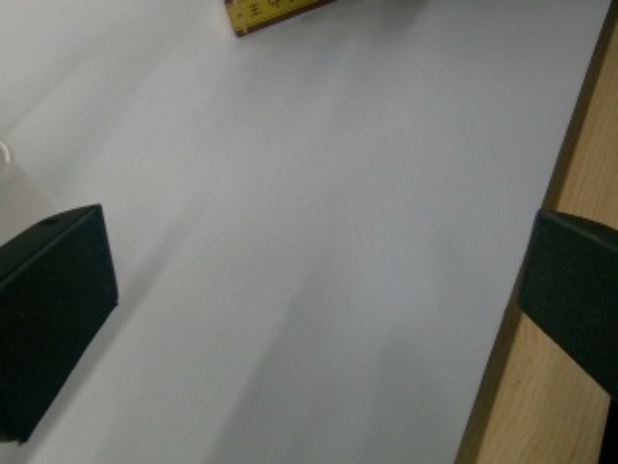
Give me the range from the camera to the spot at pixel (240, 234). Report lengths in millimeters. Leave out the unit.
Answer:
168
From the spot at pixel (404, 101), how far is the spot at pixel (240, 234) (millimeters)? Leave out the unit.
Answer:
95
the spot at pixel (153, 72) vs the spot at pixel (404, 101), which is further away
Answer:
spot at pixel (153, 72)
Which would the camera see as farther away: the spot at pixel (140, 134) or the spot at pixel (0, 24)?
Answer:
spot at pixel (0, 24)
